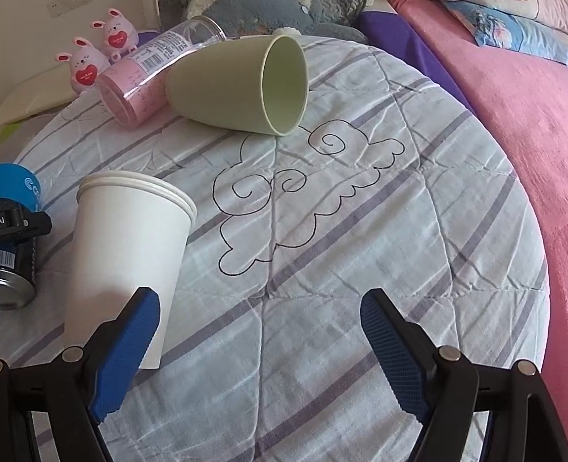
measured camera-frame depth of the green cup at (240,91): 19 centimeters
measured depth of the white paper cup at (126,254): 13 centimeters
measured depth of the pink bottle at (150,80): 23 centimeters
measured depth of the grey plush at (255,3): 66 centimeters
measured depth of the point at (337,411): 13 centimeters
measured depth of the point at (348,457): 12 centimeters
